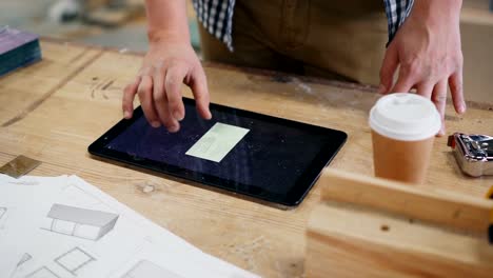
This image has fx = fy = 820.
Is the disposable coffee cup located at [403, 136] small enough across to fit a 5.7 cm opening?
No.

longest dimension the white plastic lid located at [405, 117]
~8.4 cm.

